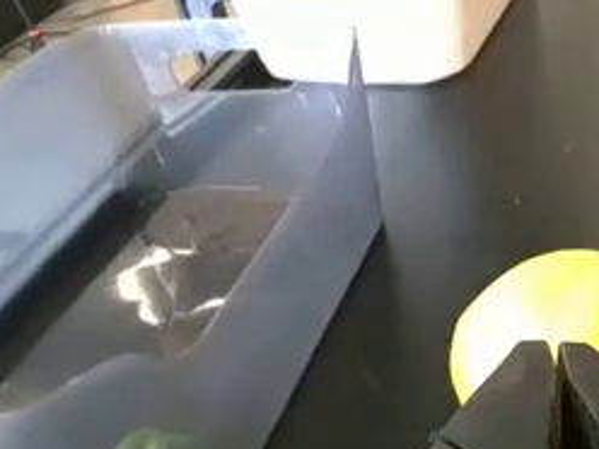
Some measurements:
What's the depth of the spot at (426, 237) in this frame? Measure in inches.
About 12.0 inches.

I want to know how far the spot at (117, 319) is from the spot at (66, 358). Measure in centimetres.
Just about 2.2 centimetres.

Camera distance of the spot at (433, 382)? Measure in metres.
Depth: 0.246 metres.

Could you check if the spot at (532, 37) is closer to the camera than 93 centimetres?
Yes.

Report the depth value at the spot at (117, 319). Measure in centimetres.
Looks like 31.9 centimetres.

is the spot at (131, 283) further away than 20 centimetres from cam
Yes.

